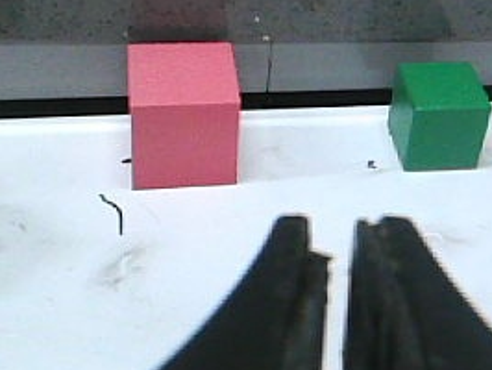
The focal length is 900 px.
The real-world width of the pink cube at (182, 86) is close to 5.7 centimeters.
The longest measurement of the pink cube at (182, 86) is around 8.3 centimeters.
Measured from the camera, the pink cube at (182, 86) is 50.3 centimeters away.
